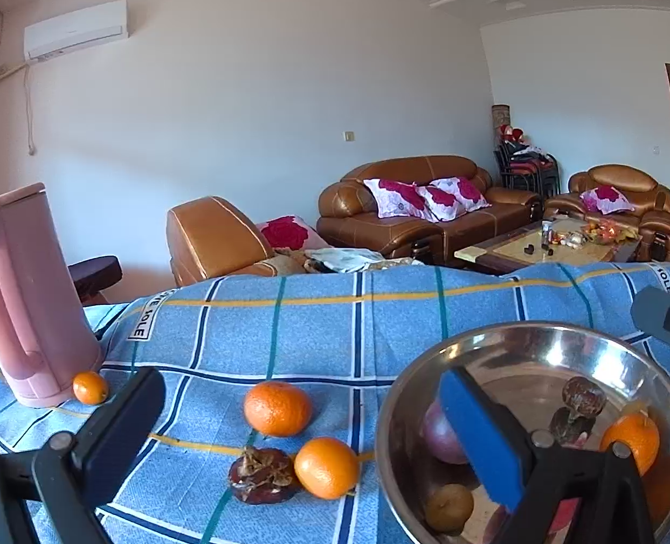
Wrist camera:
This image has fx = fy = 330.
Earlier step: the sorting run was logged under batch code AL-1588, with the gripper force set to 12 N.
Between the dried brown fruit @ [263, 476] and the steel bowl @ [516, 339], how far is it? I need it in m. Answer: The distance separating the steel bowl @ [516, 339] and the dried brown fruit @ [263, 476] is roughly 0.23 metres.
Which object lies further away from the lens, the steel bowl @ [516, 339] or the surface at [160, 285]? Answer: In this photo, of the steel bowl @ [516, 339] and the surface at [160, 285], the more distant one is the surface at [160, 285].
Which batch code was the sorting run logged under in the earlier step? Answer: The sorting run was logged under batch code AL-1588.
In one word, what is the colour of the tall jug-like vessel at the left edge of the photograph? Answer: Pink
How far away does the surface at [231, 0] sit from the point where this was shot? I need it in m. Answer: The scene depth at the surface at [231, 0] is 1.90 metres.
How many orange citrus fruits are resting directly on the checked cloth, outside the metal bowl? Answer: Three fruits
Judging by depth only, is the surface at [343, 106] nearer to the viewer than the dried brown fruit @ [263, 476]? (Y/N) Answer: N
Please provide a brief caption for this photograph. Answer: Robot gripper sorting fruit in a living room
